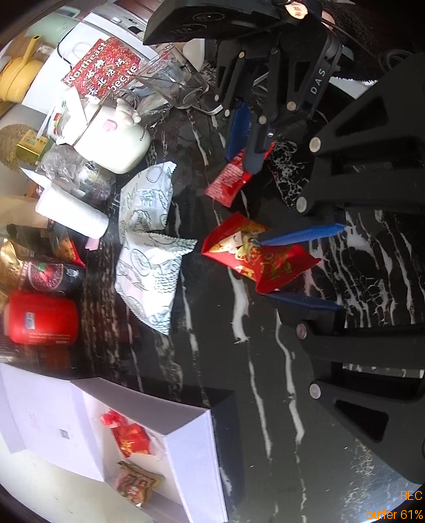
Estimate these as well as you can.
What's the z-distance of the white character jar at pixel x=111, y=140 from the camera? approx. 23.2 cm
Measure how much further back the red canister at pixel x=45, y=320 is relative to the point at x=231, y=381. approx. 11.7 cm
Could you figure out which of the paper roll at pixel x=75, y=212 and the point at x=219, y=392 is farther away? the paper roll at pixel x=75, y=212
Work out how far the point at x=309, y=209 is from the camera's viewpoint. approx. 7.2 cm
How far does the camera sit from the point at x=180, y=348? approx. 18.7 cm
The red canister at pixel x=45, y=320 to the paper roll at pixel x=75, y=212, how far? approx. 20.5 cm
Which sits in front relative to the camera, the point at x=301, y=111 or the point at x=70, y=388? the point at x=301, y=111
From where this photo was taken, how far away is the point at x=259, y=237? approx. 11.6 cm
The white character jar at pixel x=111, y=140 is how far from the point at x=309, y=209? approx. 30.0 cm
